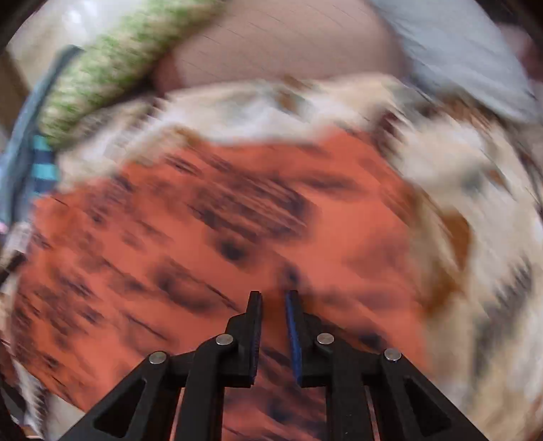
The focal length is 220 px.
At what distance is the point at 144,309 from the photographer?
0.462 feet

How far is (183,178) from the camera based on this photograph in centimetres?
21.8

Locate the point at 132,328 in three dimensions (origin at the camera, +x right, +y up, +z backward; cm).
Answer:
(-11.1, -8.2, -13.1)

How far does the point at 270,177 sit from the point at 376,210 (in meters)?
0.099

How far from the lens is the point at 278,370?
0.375ft

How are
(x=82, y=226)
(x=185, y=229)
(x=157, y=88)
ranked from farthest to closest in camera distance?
(x=157, y=88)
(x=82, y=226)
(x=185, y=229)

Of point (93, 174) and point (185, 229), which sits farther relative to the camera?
point (93, 174)

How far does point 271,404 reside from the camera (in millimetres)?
102

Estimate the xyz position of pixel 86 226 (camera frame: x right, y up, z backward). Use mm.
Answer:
(-230, -1, -200)

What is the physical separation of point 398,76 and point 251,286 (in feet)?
1.436

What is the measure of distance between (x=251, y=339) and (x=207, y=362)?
0.076 feet

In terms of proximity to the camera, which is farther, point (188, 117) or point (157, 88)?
point (157, 88)

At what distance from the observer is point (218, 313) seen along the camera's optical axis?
13.9 cm

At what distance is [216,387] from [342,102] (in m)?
0.325

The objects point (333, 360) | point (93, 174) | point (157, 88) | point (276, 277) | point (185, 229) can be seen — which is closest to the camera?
point (333, 360)

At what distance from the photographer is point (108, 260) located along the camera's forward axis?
0.169 m

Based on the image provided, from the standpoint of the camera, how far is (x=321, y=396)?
10.2 cm

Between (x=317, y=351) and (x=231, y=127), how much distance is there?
27.2 cm

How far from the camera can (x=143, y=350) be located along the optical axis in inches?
4.80

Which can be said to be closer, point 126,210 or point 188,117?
point 126,210

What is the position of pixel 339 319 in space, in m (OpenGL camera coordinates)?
(0.045, -0.065, -0.128)

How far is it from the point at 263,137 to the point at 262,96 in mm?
96

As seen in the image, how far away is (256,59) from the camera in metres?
0.325
